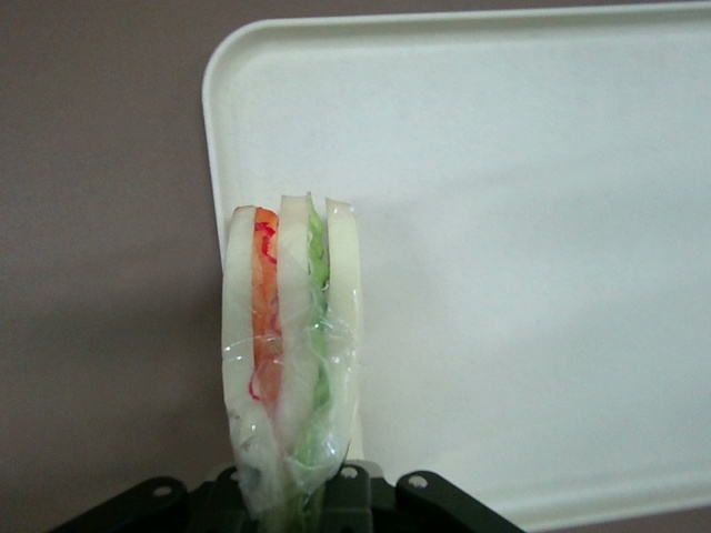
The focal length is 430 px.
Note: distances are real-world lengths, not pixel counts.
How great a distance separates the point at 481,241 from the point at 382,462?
128 mm

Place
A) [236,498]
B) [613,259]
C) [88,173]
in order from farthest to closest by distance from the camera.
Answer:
[613,259] → [88,173] → [236,498]

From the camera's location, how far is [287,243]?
0.130 meters

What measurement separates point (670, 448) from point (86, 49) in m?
0.373

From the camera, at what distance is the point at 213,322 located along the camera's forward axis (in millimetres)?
216

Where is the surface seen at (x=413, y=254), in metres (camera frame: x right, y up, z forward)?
(0.029, 0.009, 0.223)

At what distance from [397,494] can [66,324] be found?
0.602 ft

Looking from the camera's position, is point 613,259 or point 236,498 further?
point 613,259

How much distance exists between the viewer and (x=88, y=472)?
0.214 meters

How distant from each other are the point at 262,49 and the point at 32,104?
0.362ft

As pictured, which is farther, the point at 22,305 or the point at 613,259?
the point at 613,259

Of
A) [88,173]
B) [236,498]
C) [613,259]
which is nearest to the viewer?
[236,498]

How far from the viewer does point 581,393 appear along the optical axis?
0.781 ft

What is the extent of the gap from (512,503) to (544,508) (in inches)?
0.75

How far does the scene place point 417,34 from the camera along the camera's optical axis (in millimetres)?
217

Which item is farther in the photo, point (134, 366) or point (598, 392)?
point (598, 392)

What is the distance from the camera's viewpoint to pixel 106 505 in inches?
3.94

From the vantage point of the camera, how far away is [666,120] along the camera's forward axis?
23.5cm

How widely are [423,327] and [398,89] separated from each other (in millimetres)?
122

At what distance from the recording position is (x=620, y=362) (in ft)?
0.786

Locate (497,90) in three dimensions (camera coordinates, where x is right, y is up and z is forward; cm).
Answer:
(7.2, 9.5, 22.3)

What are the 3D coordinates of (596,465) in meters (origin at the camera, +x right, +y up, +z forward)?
(0.134, -0.109, 0.241)

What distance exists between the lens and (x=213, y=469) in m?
0.214
